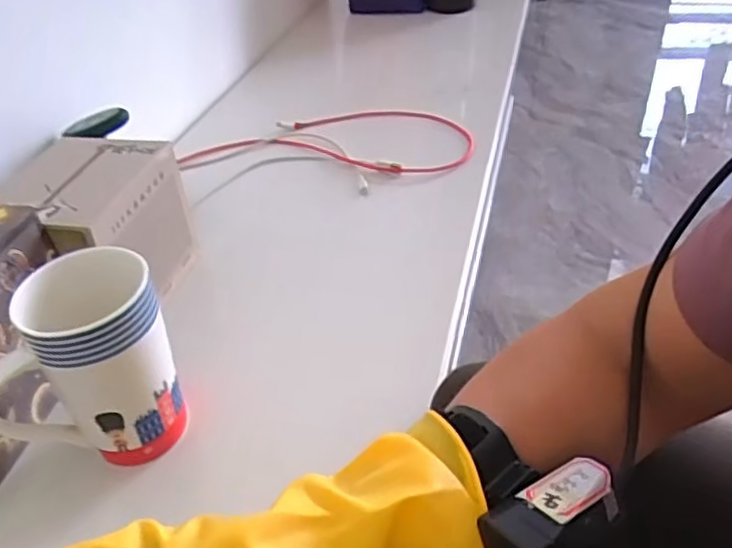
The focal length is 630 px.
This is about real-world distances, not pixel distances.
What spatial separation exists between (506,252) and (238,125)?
58.7cm

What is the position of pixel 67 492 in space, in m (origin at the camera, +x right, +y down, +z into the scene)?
(-0.222, 0.162, 0.457)

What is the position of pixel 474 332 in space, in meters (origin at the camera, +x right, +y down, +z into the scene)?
(0.186, 0.100, 1.103)

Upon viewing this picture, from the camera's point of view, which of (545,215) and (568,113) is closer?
(545,215)

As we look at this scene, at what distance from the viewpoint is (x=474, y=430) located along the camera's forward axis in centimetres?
30.3

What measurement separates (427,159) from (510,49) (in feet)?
1.64

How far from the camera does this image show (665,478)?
37.3cm

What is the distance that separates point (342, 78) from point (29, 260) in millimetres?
822

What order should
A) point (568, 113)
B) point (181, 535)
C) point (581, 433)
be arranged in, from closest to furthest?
point (181, 535)
point (581, 433)
point (568, 113)

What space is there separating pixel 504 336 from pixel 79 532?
78.4 cm

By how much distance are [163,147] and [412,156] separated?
1.479ft

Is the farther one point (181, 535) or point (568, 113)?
point (568, 113)

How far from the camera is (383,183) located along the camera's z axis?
746 mm

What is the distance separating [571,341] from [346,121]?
60.6 cm

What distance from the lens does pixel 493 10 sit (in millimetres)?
1295

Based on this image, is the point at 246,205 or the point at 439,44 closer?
the point at 246,205

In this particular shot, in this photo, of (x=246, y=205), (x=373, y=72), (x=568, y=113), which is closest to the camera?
(x=246, y=205)

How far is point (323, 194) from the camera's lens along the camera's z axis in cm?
77.1

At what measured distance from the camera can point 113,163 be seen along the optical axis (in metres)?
0.55

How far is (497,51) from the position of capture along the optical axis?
125.7cm

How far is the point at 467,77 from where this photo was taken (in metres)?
1.23

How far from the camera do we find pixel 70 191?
504mm

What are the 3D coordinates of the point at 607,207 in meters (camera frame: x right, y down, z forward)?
(0.533, -0.150, 1.426)
